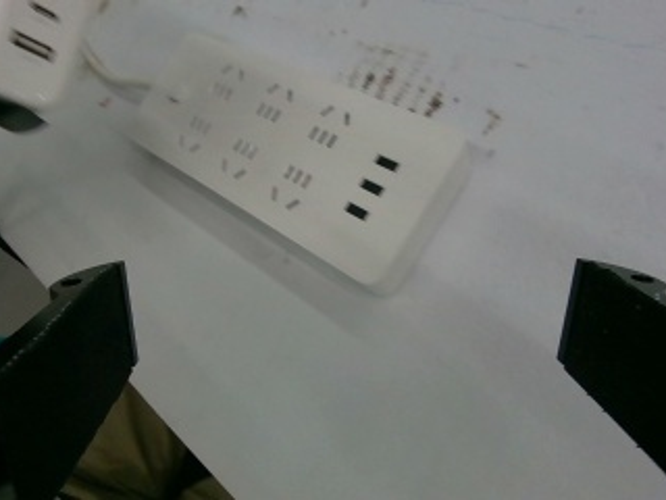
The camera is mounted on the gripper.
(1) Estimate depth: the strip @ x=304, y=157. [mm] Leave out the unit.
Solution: 242
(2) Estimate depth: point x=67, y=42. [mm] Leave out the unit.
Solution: 148
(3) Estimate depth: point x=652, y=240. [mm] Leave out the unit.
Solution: 202
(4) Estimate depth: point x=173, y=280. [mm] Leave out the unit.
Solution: 286
